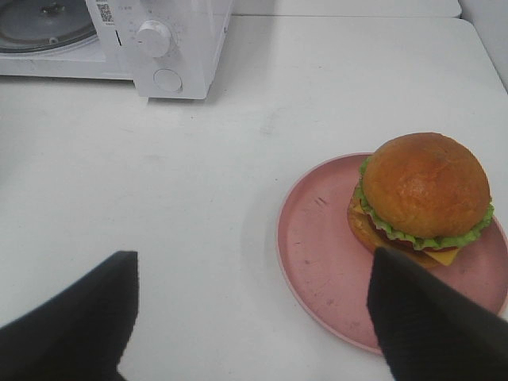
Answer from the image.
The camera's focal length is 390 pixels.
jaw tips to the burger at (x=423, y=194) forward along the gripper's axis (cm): 18.6
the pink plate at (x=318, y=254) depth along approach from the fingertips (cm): 23.4
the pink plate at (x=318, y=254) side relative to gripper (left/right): right
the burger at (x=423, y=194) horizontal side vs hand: right
